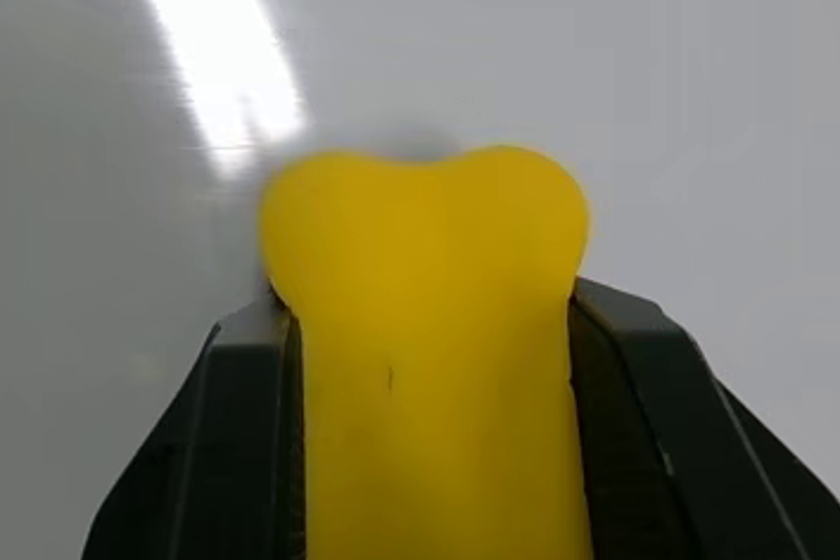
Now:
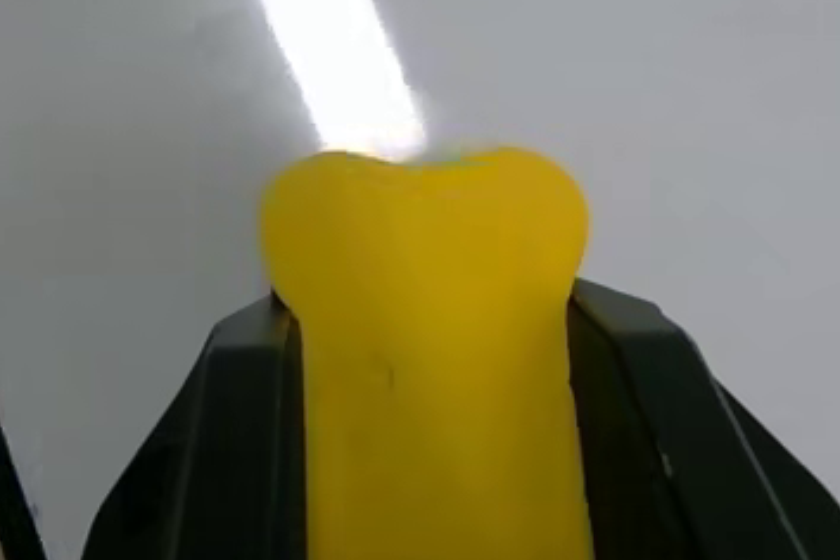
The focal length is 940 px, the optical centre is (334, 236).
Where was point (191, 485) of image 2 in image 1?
on the gripper
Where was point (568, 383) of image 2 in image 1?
on the gripper
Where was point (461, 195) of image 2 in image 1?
moved
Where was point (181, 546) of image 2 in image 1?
on the gripper
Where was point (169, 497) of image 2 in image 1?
on the gripper
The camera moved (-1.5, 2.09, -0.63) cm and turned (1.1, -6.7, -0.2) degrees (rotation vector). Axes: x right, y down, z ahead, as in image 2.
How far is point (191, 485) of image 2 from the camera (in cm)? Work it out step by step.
In image 1: it moves with the camera, so can't triangulate
Depth by eye ≈ 6.5 cm
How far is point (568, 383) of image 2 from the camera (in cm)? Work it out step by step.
In image 1: it moves with the camera, so can't triangulate
Depth by eye ≈ 8.5 cm
